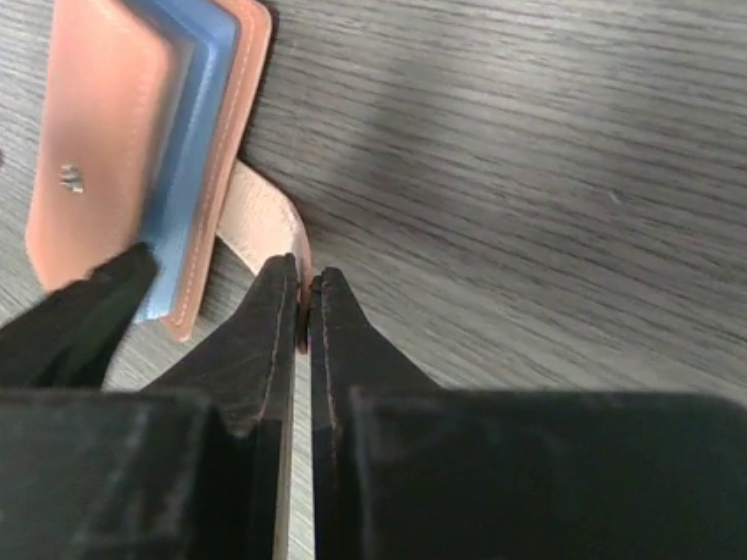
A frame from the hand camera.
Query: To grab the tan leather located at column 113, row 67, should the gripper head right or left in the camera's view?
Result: Left.
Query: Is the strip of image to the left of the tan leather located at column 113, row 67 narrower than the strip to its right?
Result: Yes.
